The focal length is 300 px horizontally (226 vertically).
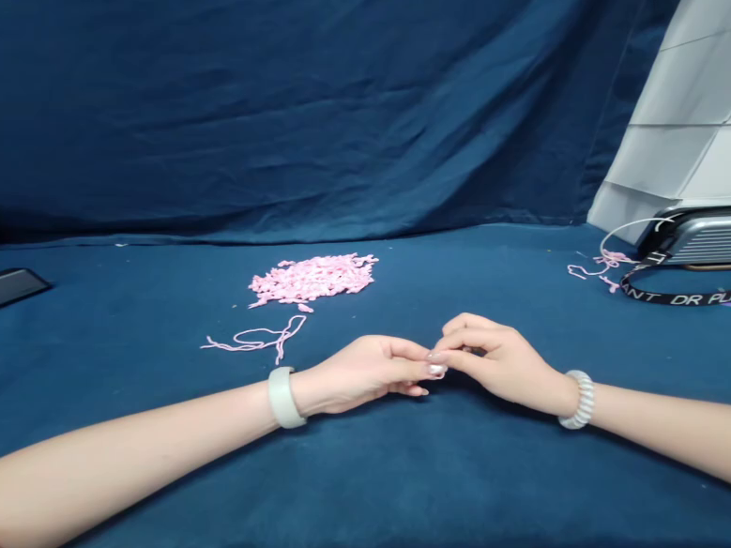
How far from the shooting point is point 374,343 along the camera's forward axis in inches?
10.41

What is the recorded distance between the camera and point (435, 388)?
0.272 meters

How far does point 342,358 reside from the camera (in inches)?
9.81

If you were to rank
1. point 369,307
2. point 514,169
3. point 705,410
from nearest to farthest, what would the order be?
1. point 705,410
2. point 369,307
3. point 514,169

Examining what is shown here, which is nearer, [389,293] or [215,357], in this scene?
[215,357]

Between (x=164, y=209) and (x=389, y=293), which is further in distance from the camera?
(x=164, y=209)

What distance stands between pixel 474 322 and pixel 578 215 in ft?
1.933

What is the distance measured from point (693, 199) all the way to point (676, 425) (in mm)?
486

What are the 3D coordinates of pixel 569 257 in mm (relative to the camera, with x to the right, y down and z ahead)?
(375, -40, 507)

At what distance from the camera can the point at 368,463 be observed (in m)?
0.214

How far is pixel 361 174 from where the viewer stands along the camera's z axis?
63.9 centimetres

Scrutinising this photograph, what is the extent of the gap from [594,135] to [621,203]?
18.1 cm

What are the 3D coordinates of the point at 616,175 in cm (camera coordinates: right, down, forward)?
(50.0, -26.1, 55.1)

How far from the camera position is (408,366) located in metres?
0.233

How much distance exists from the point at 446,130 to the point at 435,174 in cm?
9.6

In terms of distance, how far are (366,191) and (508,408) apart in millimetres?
580

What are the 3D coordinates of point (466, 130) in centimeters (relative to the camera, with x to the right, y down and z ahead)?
(18.4, -34.4, 53.9)

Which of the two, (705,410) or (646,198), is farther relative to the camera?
(646,198)

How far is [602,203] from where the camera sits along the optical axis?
60.7 cm

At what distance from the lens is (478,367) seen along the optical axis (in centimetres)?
22.5

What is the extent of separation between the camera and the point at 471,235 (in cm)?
66.3

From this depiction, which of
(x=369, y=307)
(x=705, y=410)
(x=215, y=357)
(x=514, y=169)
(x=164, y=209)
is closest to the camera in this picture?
(x=705, y=410)

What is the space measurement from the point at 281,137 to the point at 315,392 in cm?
60.3
